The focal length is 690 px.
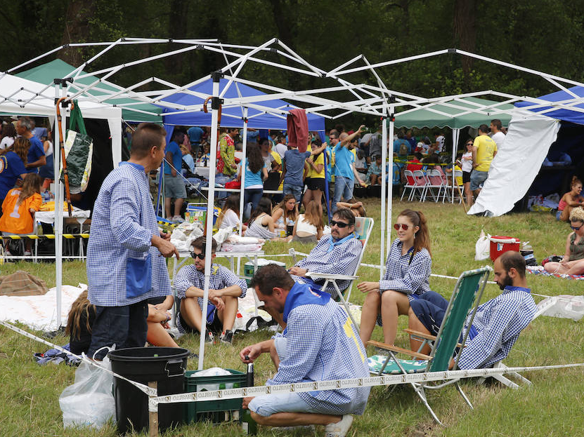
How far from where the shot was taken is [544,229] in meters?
12.5

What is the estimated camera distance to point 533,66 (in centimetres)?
2599

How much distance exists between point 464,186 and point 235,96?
697cm

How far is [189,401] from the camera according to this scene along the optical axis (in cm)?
378

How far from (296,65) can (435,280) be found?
54.6ft

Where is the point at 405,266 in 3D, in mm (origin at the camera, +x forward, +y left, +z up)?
(5745, -941, -395)

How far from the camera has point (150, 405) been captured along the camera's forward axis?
3.68 metres

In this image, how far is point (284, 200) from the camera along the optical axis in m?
12.0

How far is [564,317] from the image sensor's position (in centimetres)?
704

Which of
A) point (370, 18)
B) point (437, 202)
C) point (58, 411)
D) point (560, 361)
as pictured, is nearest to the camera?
point (58, 411)

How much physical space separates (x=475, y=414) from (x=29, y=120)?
530 inches

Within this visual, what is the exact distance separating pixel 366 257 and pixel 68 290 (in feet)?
15.1

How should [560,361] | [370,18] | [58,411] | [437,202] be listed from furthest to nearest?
[370,18], [437,202], [560,361], [58,411]

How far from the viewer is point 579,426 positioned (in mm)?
4082

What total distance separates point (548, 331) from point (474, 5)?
18073mm

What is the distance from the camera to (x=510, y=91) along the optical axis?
23.1 m

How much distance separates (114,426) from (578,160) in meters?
14.1

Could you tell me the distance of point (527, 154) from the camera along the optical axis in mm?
14043

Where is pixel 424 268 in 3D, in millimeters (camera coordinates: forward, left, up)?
(5655, -1081, -406)

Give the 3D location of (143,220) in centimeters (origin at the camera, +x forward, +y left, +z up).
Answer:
(429, 92, -1)

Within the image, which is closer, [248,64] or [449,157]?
[449,157]
